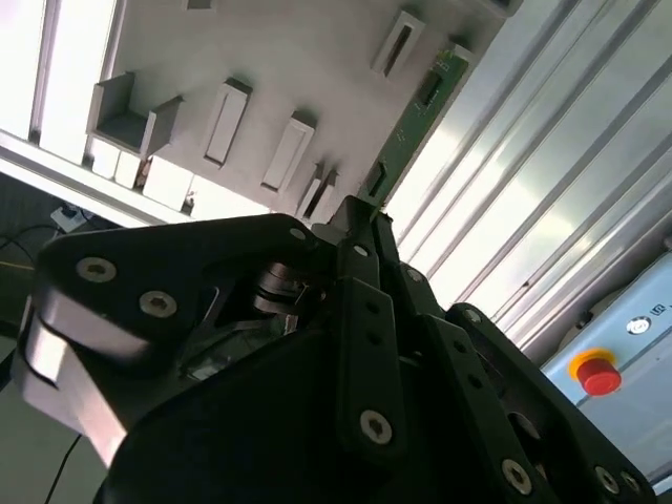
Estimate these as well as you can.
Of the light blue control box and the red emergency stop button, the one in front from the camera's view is the red emergency stop button.
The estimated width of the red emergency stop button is 28 mm.
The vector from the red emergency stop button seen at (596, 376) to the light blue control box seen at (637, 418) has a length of 113 mm.
